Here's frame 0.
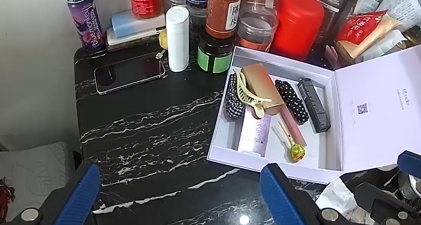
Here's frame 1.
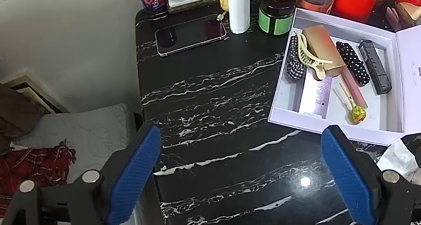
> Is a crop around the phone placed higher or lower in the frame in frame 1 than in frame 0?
Higher.
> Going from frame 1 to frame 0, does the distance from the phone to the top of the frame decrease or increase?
Increase.
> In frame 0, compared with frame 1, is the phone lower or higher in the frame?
Lower.
